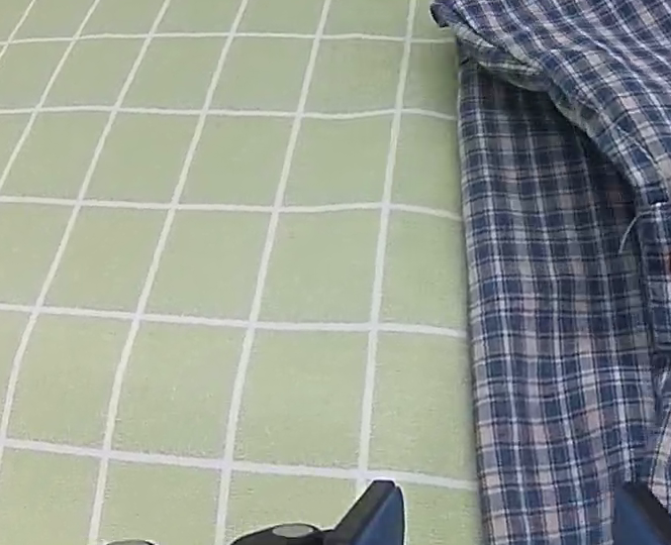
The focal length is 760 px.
**Question:** Which sits further from the lens, the surface at (181, 362) or the surface at (327, 122)?
**Answer:** My answer is the surface at (327, 122).

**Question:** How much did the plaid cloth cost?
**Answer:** Can't tell from the photo

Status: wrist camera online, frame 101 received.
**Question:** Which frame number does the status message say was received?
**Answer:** Frame 101

**Question:** What's nearer the camera in this picture, the surface at (366, 371) or the white grid at (106, 153)?
**Answer:** The surface at (366, 371) is nearer.

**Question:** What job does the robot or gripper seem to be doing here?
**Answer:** Probably handling or folding plaid fabric

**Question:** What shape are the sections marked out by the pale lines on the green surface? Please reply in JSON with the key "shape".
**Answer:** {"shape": "roughly square"}

